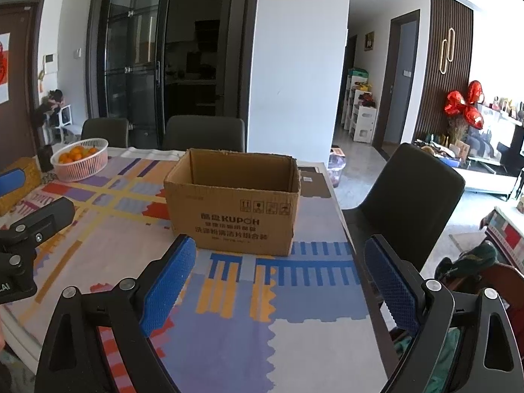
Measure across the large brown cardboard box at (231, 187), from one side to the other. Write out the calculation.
True size ≈ 20.3 cm
Opposite edges: (227, 251), (234, 152)
Size in pixels = √((234 − 227)² + (251 − 152)²) = 99 px
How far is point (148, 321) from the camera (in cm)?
6.0
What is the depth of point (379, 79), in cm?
329.9
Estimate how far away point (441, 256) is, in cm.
133.3
